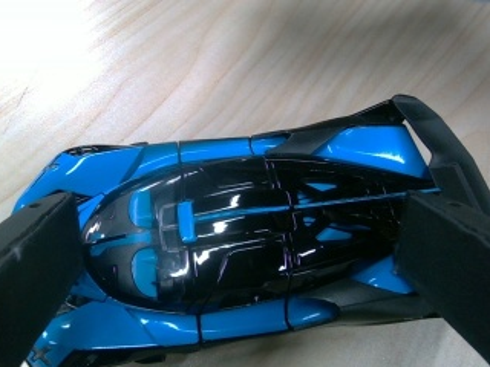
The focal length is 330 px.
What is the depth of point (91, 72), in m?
0.154
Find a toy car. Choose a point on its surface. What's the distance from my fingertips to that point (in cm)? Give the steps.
Where the fingertips would meet: pixel (233, 205), depth ≈ 11.4 cm
Toy car: pixel (239, 227), depth ≈ 8.9 cm
Forward = object depth - fingertip depth = 8.9 - 11.4 = -2.5 cm
Right of the fingertips ≈ 0.0 cm
Down from the fingertips ≈ 0.4 cm
Straight-line distance = √(forward² + right² + down²) = √((-2.5)² + 0.0² + 0.4²) = 2.5 cm
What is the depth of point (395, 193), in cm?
10.0
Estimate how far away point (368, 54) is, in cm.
16.3
